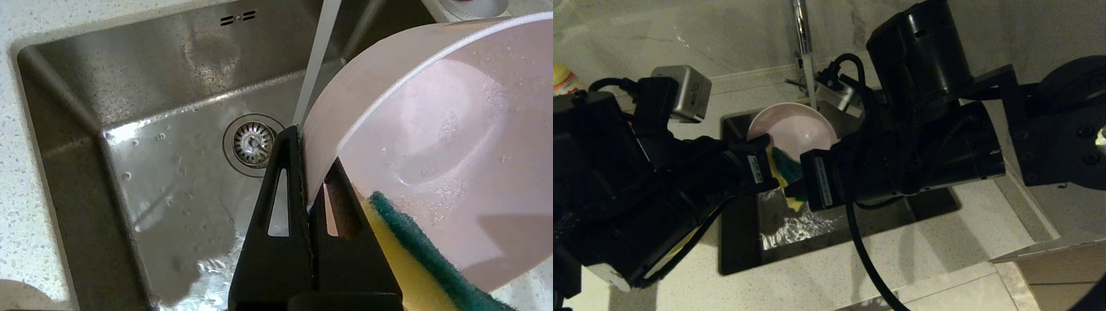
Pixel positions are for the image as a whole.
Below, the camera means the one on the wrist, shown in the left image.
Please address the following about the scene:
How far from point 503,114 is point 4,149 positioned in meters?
0.392

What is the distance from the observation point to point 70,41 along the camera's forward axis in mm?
355

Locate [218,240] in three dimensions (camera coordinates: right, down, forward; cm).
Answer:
(-8.8, 13.0, 49.5)

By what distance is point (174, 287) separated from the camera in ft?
1.509

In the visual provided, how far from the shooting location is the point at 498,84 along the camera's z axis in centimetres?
15.2

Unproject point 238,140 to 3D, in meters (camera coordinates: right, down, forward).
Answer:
(-0.066, -0.026, 0.563)

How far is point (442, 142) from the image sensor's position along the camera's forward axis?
0.173 metres

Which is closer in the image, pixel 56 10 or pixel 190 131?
pixel 56 10

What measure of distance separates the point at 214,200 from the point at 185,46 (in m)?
0.235

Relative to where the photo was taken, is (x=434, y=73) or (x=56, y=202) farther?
(x=56, y=202)

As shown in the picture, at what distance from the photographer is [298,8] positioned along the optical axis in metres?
0.470

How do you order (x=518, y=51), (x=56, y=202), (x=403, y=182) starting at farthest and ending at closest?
(x=56, y=202), (x=403, y=182), (x=518, y=51)

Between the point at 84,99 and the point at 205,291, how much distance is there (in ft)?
1.043

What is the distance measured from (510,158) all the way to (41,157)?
1.196ft

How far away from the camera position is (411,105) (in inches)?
6.36

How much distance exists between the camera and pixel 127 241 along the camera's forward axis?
46.5cm

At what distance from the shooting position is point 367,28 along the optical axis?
56.5cm
